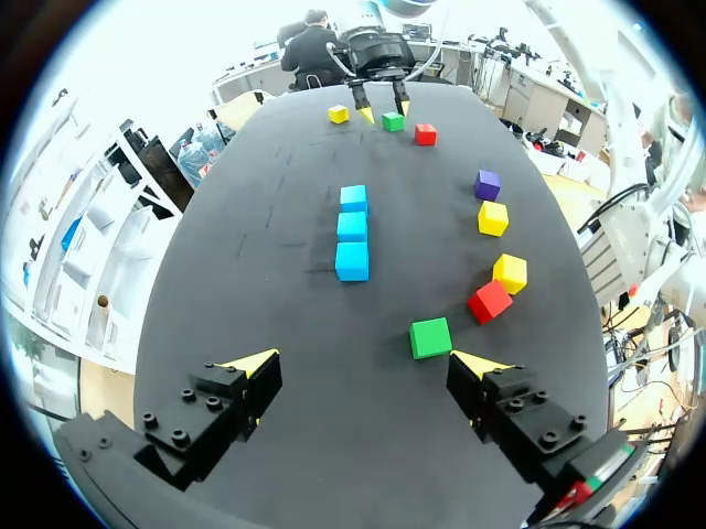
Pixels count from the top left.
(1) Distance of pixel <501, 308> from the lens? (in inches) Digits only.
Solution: 7.4
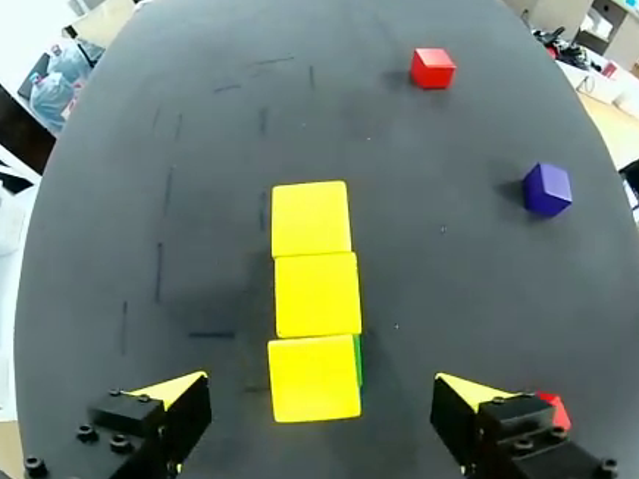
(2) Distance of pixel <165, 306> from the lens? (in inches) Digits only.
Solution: 8.0
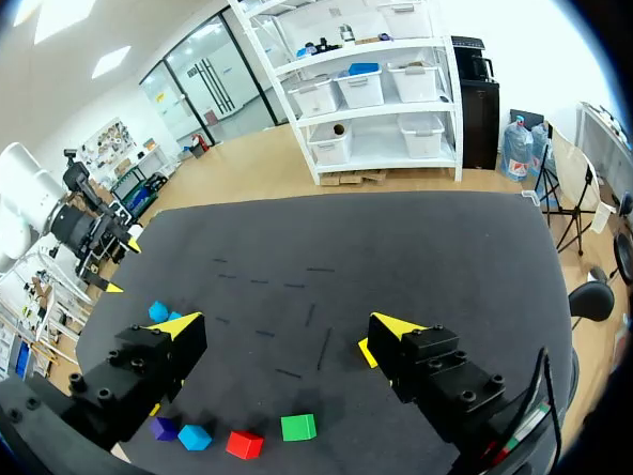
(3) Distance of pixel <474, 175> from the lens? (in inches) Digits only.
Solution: 52.7
